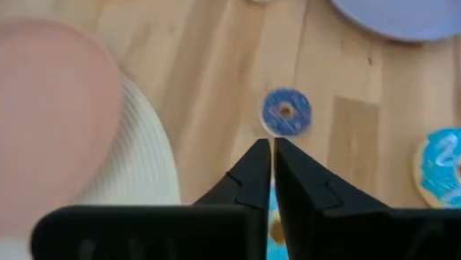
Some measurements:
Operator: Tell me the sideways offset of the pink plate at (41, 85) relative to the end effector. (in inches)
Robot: 8.2 inches to the left to line up with the pink plate at (41, 85).
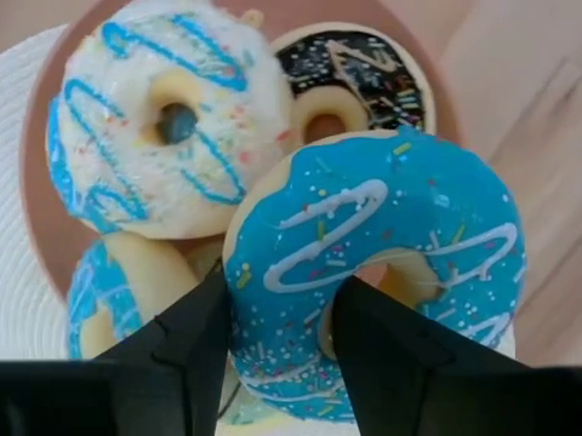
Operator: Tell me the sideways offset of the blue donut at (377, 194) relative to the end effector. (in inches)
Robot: 0.6 inches to the right to line up with the blue donut at (377, 194).
